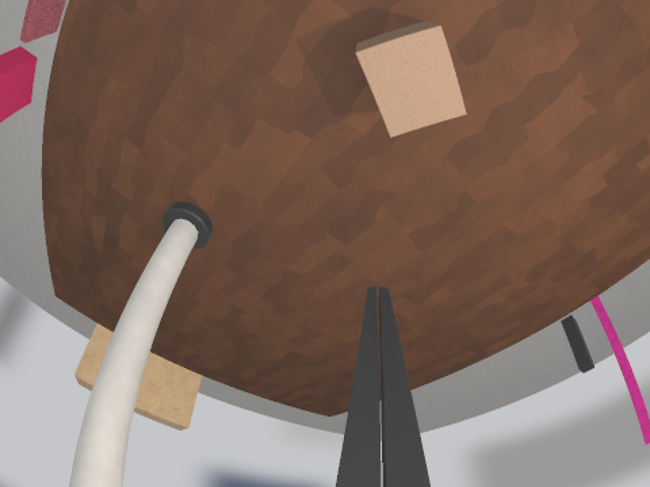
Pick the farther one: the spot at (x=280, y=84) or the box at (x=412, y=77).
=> The spot at (x=280, y=84).
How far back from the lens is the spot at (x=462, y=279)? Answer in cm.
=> 53.7cm or so.
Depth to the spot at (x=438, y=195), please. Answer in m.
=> About 0.422m.
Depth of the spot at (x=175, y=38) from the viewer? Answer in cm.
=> Depth: 29.8cm.
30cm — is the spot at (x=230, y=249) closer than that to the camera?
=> No
